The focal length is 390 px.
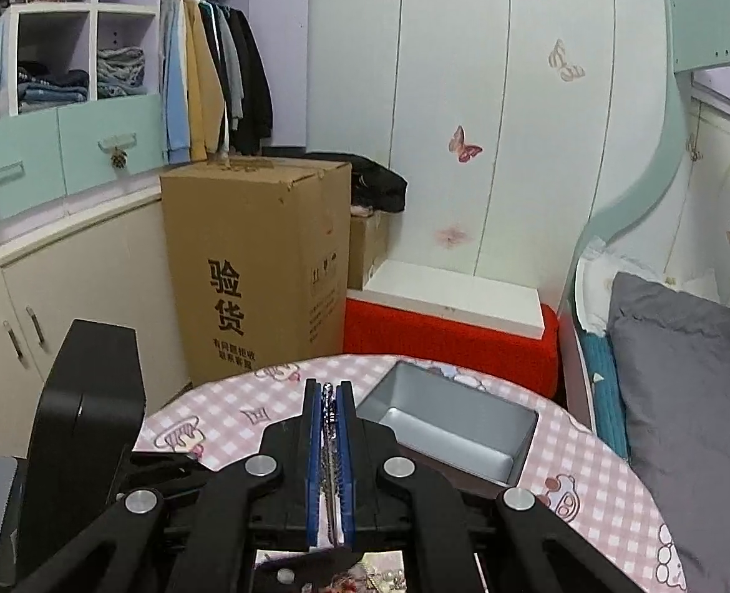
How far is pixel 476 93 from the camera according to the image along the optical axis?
46.52 inches

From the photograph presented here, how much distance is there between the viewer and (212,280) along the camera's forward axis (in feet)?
3.210

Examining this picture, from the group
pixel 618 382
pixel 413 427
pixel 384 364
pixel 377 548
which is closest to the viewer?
pixel 377 548

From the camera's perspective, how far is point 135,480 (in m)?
0.142

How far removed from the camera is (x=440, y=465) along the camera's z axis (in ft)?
0.841

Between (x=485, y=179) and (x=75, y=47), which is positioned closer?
(x=75, y=47)

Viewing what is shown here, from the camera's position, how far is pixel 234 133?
120.6 centimetres

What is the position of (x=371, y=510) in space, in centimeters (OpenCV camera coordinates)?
(0.2, 4.3, 7.0)

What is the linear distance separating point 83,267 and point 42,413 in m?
0.916

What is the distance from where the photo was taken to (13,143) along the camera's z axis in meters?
0.539

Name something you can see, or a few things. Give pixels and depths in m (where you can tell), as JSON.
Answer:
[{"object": "grey cover", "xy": [712, 450]}, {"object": "tall cardboard box", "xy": [257, 263], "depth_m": 0.901}, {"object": "wardrobe", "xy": [46, 139], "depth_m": 0.624}, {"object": "white board", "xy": [454, 293], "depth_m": 1.328}]

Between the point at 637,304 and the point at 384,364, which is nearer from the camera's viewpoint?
the point at 384,364

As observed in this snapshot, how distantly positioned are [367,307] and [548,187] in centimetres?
78.2

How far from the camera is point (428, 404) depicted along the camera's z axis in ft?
1.181

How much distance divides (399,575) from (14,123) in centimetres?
103.7

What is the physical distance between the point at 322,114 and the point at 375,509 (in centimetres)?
152.2

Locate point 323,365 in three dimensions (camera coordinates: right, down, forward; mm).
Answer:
(-48, 80, 443)

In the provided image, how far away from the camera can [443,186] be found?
1375mm
